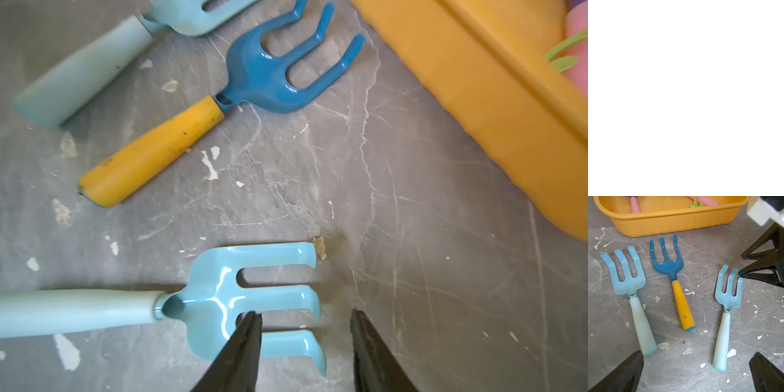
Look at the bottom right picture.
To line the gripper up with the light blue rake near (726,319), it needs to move 7 cm right.
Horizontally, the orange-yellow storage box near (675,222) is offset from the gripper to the left.
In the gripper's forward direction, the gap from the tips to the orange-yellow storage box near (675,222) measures 24 cm.
